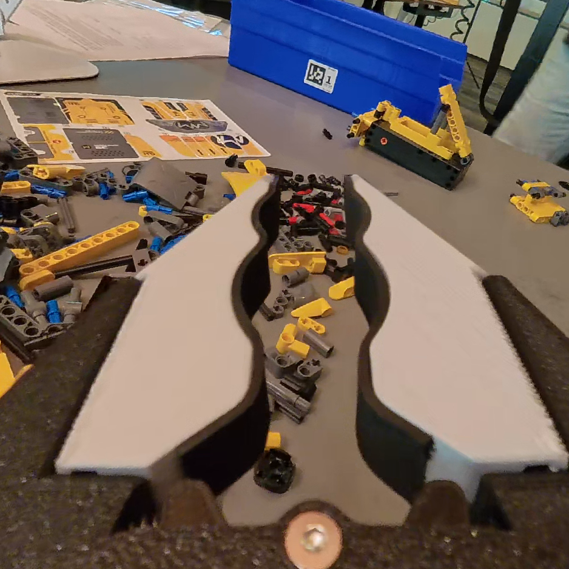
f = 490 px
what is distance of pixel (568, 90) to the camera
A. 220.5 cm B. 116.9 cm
B. 116.9 cm
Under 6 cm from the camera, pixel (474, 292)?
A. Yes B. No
B. No
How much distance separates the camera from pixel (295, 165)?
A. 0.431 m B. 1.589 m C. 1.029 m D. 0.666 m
A. 0.431 m
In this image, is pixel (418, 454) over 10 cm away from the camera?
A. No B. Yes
A. No
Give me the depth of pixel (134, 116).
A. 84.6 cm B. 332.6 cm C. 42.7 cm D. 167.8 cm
C. 42.7 cm
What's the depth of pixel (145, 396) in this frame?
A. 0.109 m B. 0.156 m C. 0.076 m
C. 0.076 m
